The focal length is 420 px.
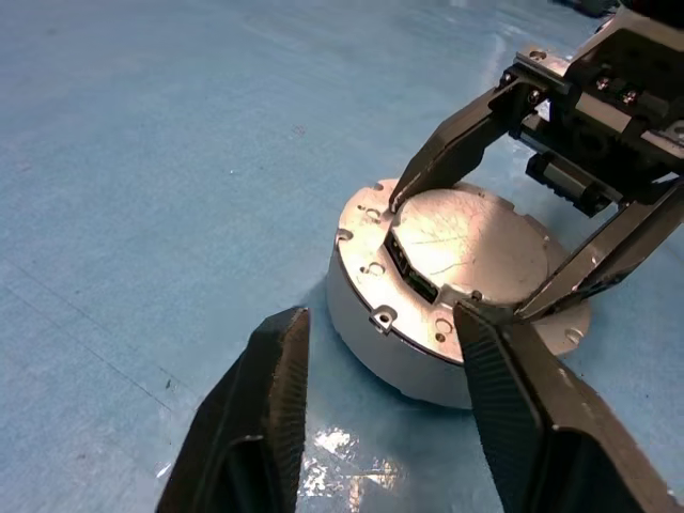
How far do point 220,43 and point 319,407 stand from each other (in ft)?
1.053

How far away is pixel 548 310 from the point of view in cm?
12.9

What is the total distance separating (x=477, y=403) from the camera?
0.099m

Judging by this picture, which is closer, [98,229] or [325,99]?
[98,229]

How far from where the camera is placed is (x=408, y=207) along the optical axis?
15.0 cm

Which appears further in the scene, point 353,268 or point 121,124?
point 121,124

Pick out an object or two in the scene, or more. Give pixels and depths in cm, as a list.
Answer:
- motor housing (374, 343): 13.0 cm

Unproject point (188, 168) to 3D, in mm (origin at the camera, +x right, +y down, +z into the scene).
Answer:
(-83, -51, 218)

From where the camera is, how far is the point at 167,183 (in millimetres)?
207

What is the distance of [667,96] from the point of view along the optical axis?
5.09 inches

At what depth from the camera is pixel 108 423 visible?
0.124 meters

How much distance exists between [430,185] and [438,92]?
8.98 inches

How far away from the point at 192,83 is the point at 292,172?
11.7 cm

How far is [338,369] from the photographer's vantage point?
151mm

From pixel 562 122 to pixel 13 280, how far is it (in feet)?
0.705

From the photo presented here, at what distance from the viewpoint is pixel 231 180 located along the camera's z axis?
0.218 meters

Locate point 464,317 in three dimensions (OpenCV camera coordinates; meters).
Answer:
(0.031, 0.014, 0.111)

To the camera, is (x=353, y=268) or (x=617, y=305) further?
(x=617, y=305)
